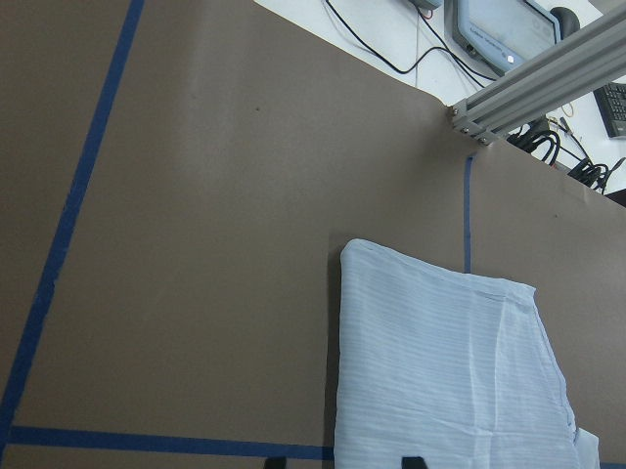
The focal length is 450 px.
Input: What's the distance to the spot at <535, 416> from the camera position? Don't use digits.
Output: Twenty inches
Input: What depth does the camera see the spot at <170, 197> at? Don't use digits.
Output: Fourteen inches
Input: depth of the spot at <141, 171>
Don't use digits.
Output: Fourteen inches
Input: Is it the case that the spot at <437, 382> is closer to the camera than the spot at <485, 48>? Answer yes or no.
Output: Yes
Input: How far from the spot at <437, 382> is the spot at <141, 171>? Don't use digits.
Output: Thirteen inches
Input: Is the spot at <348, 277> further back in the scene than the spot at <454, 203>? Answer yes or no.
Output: No
